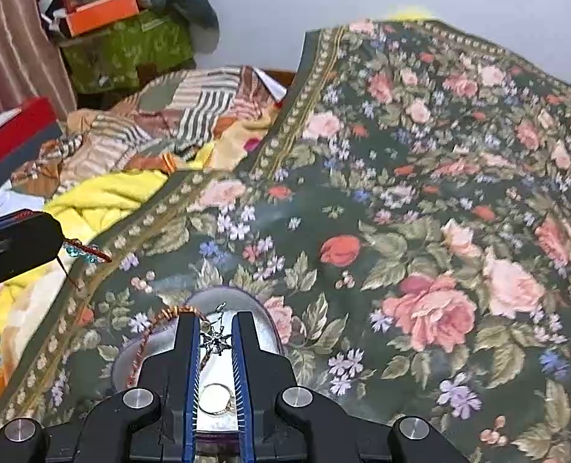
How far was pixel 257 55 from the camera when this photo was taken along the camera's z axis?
1.557 metres

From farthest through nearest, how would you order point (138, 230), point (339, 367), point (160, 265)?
1. point (138, 230)
2. point (160, 265)
3. point (339, 367)

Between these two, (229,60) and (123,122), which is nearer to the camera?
(123,122)

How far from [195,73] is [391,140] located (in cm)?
72.6

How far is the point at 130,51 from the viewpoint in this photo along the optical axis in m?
1.276

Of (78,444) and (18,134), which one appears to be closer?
(78,444)

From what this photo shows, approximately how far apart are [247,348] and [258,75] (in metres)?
0.944

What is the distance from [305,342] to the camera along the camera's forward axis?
0.237 meters

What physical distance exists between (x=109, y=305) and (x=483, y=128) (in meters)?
0.542

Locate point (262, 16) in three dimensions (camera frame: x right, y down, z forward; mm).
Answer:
(-59, -899, 1410)

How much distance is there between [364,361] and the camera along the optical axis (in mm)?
216

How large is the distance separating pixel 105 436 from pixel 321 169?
43.3 centimetres

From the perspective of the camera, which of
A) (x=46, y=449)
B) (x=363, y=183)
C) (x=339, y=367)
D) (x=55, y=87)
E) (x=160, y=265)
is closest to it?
(x=46, y=449)

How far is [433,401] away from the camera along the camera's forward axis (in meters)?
0.191

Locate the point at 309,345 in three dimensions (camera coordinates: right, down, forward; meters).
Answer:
(0.017, 0.072, 0.235)

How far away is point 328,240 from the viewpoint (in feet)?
0.899

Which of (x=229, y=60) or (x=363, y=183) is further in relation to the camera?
(x=229, y=60)

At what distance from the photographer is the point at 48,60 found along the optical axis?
1321 mm

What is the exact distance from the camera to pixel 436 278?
241mm

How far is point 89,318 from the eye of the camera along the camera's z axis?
0.819 ft

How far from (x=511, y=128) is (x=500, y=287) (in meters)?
0.384

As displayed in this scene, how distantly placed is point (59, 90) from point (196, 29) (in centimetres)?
70.1

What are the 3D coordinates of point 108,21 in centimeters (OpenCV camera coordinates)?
(-63.3, -81.2, 116.0)
